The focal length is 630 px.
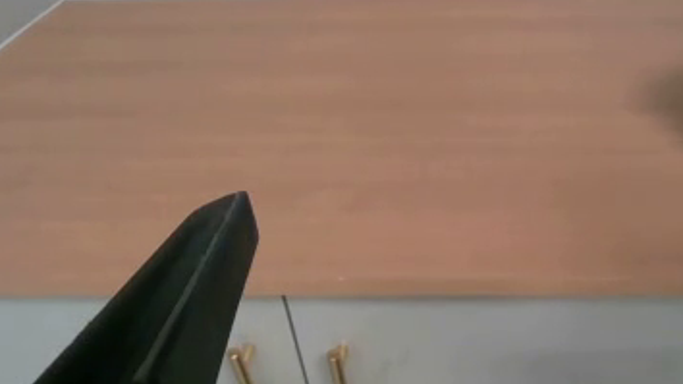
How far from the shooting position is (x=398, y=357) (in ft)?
1.723

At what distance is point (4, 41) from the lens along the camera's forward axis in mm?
882

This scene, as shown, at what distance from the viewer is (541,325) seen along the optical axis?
476 millimetres

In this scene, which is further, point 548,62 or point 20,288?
point 548,62

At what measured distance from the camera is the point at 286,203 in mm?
535

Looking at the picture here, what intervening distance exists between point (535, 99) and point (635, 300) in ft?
0.865

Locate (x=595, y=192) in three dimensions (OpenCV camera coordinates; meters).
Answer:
(0.210, -0.001, 0.500)

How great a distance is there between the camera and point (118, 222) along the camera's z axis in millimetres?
543

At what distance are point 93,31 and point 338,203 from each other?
1.746ft

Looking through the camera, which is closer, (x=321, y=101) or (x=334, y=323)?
(x=334, y=323)

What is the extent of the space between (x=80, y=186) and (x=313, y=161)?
0.202 m

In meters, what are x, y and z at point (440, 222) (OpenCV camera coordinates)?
(0.079, 0.024, 0.493)

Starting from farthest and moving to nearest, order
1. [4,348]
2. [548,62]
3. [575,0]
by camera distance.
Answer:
[575,0] → [548,62] → [4,348]

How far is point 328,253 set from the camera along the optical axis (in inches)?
18.82

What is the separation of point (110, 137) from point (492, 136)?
0.369m

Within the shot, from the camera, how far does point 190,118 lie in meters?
0.672

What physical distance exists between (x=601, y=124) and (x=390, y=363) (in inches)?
11.96

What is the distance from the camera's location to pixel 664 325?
461mm

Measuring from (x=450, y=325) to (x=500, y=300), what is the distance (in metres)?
0.049

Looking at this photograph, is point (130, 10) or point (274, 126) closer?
point (274, 126)

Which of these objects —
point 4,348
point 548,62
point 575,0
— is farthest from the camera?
point 575,0

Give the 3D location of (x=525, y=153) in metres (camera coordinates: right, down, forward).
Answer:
(0.167, -0.036, 0.559)

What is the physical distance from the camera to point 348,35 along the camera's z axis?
0.821 meters
